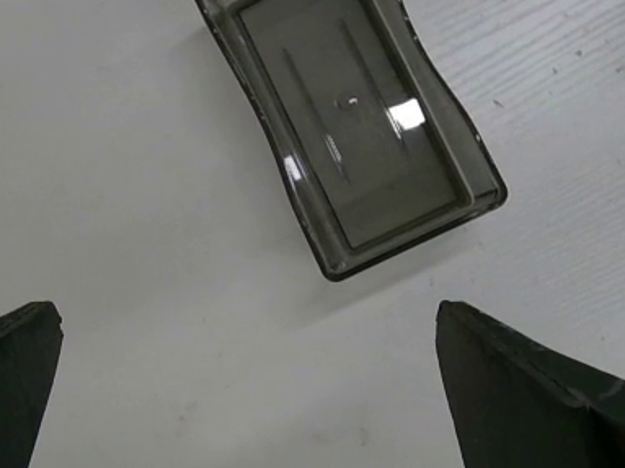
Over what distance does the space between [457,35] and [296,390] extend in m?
0.195

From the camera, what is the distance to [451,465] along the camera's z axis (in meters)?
0.317

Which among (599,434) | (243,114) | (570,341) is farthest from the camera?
(243,114)

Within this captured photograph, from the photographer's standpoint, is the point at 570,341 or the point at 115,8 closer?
the point at 570,341

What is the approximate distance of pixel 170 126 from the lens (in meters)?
0.338

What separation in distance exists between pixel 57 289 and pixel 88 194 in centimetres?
5.5

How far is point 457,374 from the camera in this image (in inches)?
5.37

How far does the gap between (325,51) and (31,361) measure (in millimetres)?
240

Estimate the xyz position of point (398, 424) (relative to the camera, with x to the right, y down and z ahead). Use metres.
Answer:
(0.043, 0.095, 0.321)

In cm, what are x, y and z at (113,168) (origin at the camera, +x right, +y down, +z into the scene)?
(-10.9, -3.6, 34.2)

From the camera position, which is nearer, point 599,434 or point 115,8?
point 599,434

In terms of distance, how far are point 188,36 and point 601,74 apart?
0.206 m

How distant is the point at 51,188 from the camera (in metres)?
0.346

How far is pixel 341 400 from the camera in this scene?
32.4 centimetres

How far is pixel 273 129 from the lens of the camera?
331 millimetres

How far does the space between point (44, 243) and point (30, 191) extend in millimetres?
31

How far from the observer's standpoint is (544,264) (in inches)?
12.35

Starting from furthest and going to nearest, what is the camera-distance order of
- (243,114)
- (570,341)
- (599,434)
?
(243,114), (570,341), (599,434)

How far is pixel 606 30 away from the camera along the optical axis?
0.312 metres

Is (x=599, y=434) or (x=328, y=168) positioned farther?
(x=328, y=168)

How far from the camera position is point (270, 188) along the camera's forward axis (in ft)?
1.086

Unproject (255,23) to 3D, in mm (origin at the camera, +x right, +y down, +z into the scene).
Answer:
(-30, -110, 333)

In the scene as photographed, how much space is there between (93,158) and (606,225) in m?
0.263
